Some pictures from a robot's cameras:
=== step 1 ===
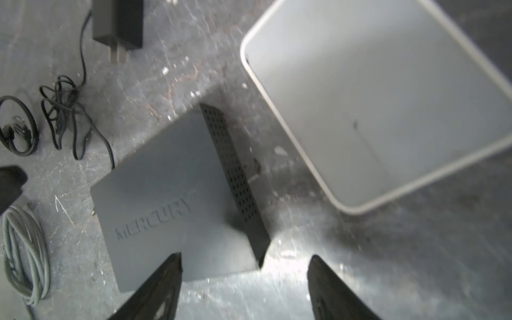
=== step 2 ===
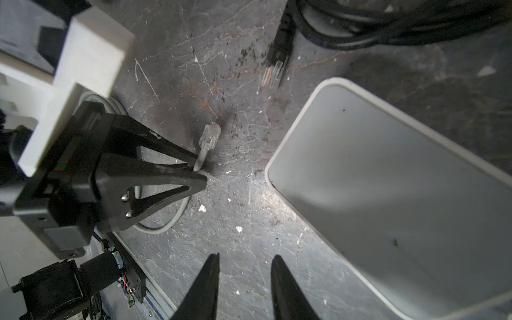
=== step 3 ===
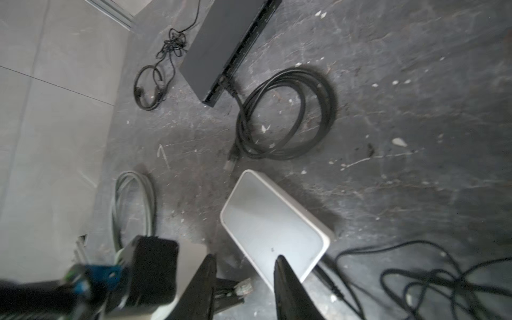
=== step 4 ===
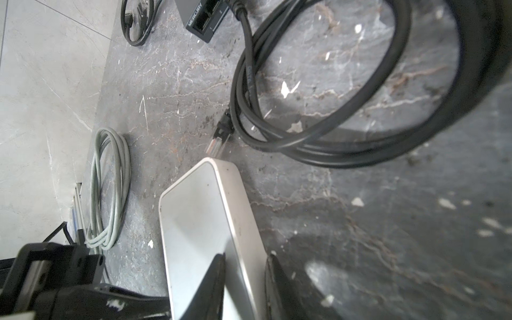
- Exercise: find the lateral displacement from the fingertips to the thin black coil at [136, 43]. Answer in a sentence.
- It comes to 16.9cm to the left.
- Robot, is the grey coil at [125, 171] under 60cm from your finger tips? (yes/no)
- Yes.
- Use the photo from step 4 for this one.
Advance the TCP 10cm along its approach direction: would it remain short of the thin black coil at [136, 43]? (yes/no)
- Yes.
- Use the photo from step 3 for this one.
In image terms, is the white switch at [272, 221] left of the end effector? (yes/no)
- No.
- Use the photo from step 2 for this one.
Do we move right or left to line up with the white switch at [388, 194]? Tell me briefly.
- Looks like right.
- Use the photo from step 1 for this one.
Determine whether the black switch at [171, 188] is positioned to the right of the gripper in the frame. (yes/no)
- No.
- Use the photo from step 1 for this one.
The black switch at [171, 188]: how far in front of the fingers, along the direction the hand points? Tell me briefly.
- Looks like 4.7cm.
